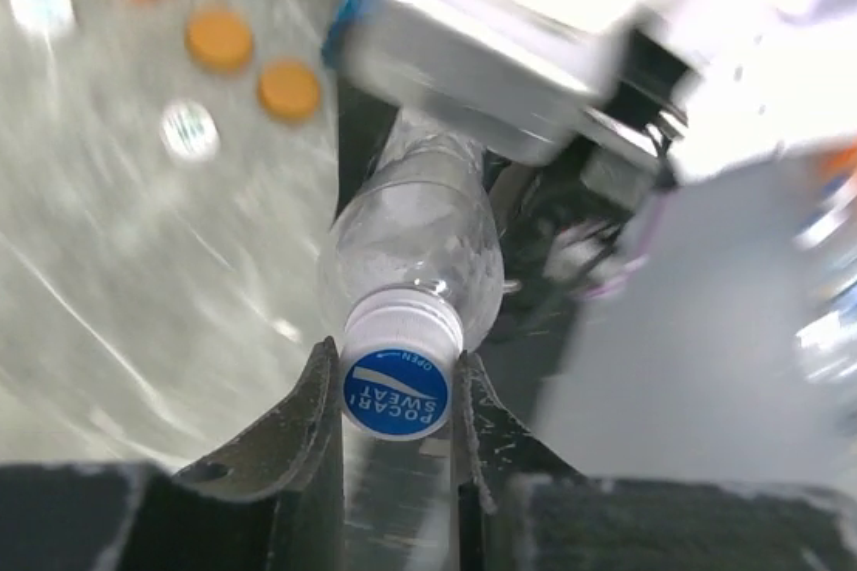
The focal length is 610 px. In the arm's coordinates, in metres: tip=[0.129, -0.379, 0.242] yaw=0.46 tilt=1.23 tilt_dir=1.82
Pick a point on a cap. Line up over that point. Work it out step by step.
Cap: at (401, 350)
Where the gripper would land: (219, 418)
Error right in the image ≈ -0.011 m, after correcting for the viewing angle (in raw pixels, the point is right of the landing spot)
Error up in the image ≈ -0.001 m
Image right, in the arm's axes = (cos(yaw), sin(yaw)) = (cos(0.46), sin(0.46)) = (0.896, 0.444)
Image up, in the arm's axes = (-sin(yaw), cos(yaw)) = (-0.444, 0.896)
Move = error right * image right + error up * image up = -0.011 * (0.896, 0.444) + (-0.001) * (-0.444, 0.896) = (-0.009, -0.006) m
Target = tip + move = (0.129, -0.379) + (-0.009, -0.006) = (0.120, -0.385) m
Length of the move = sqrt((-0.009)^2 + (-0.006)^2) = 0.011 m
Already lined up (within 0.02 m)? 0.011 < 0.02, so yes
